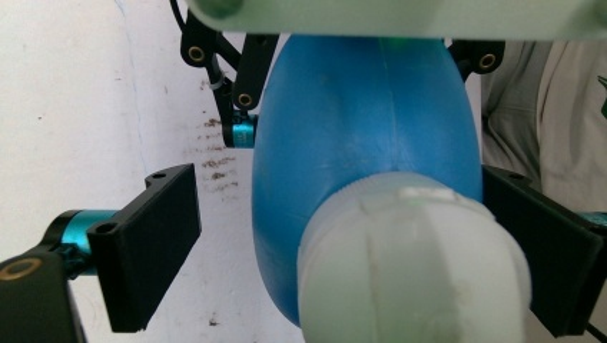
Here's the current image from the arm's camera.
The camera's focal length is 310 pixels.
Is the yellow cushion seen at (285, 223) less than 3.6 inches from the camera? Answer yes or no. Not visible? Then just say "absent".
absent
Estimate depth: the cap seen at (411, 263). (in inches) A rough figure will do. Say it as you would aloud. Not visible? Then just say "absent".
two inches
